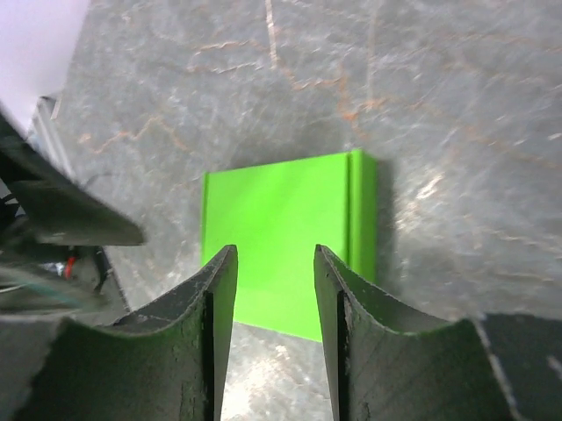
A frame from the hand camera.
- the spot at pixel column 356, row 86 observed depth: 0.210 meters.
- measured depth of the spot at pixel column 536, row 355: 0.032 meters.
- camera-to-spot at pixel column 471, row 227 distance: 0.166 meters.
